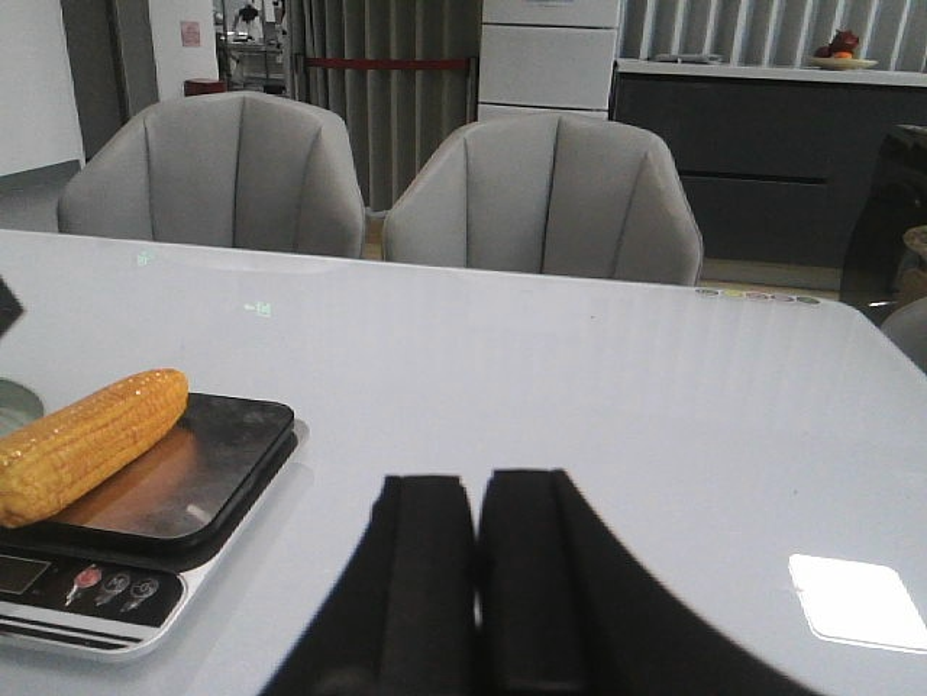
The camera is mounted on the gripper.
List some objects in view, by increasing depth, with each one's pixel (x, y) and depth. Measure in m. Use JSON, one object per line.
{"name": "silver digital kitchen scale", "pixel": [106, 577], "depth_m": 0.337}
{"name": "orange corn cob", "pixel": [48, 464], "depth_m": 0.343}
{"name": "black tray", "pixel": [174, 506], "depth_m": 0.367}
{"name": "gray upholstered chair", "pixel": [548, 193], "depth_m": 1.151}
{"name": "gray upholstered chair", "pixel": [251, 170], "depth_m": 1.199}

